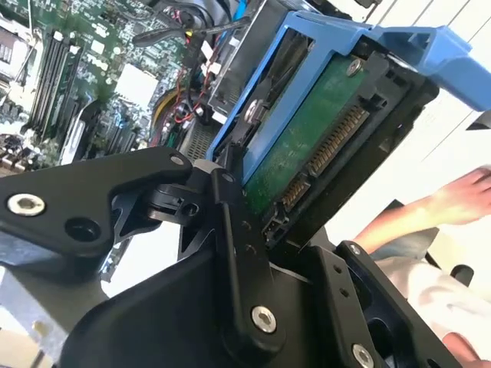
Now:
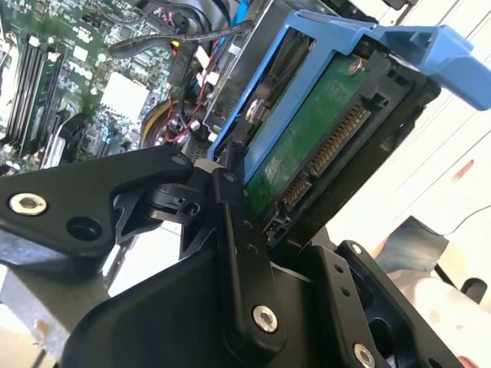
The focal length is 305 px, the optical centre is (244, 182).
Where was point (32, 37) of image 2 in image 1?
[57, 33]
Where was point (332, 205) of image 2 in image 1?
on the gripper
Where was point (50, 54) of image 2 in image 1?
[72, 47]
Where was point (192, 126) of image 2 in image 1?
[197, 112]
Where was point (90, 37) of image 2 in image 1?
[107, 33]
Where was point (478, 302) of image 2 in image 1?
[467, 285]
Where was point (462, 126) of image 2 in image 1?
[439, 114]
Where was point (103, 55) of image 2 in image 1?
[118, 48]
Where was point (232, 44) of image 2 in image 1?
[233, 38]
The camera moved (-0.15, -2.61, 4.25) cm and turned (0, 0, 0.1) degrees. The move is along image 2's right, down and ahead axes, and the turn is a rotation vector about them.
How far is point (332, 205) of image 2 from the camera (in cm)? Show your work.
Same point in image 1: it moves with the camera, so can't triangulate
Depth ≈ 10.1 cm
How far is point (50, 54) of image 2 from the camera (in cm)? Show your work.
Same point in image 1: (72, 47)
Lens distortion: small
Without the rotation = (72, 47) rotated by (0, 0, -0.1) degrees = (72, 47)
Shift in x = 72 − 50 = 22 px
Pixels from centre = 72 − 244 = -172 px
Depth = (focal length × move right − pixels from centre × move ahead) / shift = (305 × (-0.15) − (-172) × 4.25) / 22 = (-45.75 − (-731)) / 22 = 685.25 / 22 = 31.1 cm
